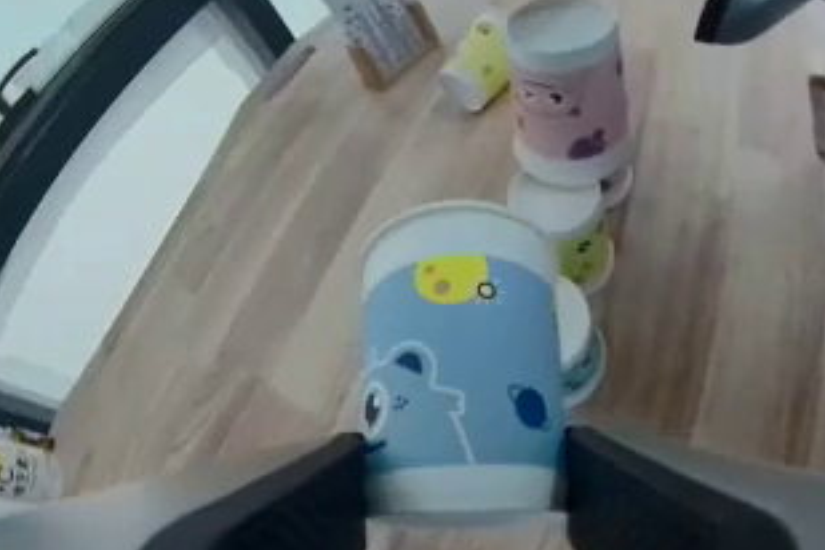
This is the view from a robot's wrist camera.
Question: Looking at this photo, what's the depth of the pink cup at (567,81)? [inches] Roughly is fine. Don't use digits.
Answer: seven inches

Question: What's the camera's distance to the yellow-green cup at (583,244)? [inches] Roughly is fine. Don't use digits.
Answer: nine inches

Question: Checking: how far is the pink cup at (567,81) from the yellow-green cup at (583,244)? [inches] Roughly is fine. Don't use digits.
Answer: four inches

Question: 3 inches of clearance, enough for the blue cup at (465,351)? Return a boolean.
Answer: true

